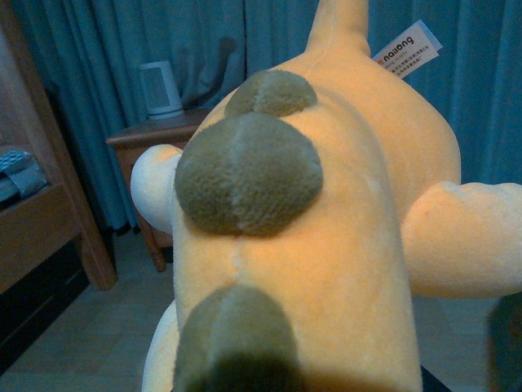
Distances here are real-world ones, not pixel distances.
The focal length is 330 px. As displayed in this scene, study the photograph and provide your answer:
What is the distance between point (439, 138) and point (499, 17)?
1.179 meters

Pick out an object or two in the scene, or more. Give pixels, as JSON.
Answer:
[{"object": "sewn label", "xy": [409, 47]}, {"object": "orange-yellow plush animal", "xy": [326, 245]}]

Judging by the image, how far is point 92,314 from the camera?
99.3cm

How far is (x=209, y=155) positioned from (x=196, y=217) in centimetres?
1.3

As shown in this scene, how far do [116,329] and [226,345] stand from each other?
3.321 ft

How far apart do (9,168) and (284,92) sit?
1.027 meters

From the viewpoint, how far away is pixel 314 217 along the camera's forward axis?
64 millimetres

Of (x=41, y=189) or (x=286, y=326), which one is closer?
(x=286, y=326)

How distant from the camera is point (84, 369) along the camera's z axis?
0.807 meters

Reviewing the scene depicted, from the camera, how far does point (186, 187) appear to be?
0.204 feet

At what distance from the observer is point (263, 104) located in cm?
7.3

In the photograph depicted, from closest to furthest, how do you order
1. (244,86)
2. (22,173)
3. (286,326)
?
1. (286,326)
2. (244,86)
3. (22,173)

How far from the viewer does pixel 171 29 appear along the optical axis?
1.070 meters

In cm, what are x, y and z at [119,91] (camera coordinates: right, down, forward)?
(-51.0, -38.8, 116.2)

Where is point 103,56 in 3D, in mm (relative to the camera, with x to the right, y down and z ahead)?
(-546, -494, 1112)

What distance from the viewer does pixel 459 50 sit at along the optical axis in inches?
40.15

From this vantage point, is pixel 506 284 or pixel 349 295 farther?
pixel 506 284

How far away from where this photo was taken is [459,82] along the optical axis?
1.059m
